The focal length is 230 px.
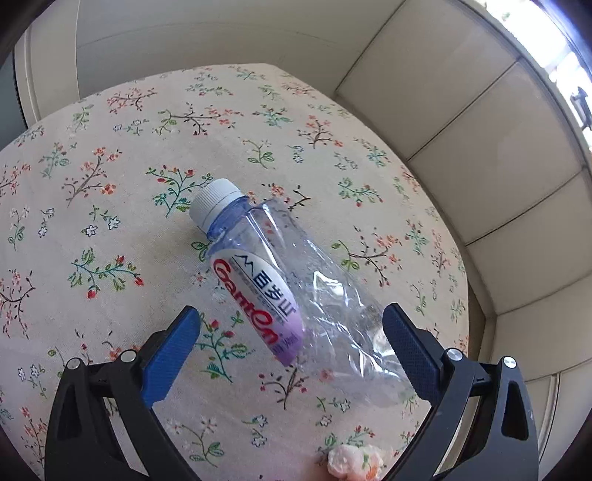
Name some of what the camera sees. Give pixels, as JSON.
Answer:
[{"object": "bottle", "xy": [296, 281]}]

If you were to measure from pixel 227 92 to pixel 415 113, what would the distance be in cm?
68.7

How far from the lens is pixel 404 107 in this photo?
2.010ft

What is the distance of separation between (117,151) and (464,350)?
0.439 m

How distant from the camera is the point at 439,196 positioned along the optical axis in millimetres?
705

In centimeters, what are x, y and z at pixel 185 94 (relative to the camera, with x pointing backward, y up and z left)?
(-18.4, 16.0, 11.2)

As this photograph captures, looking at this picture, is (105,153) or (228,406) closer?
(228,406)

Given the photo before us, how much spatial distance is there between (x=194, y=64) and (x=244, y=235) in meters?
0.449

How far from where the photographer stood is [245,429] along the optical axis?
0.100m

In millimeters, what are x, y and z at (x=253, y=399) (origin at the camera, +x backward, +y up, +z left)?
(-111, -92, 22)

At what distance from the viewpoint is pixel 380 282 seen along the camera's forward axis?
0.590 feet

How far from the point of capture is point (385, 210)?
215mm

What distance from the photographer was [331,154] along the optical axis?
8.43 inches

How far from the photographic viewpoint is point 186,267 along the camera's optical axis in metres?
0.128

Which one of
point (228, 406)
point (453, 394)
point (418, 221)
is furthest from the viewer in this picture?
point (418, 221)

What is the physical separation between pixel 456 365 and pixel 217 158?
19.4 cm

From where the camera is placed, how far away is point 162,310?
11.3 centimetres

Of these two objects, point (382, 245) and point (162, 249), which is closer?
point (162, 249)
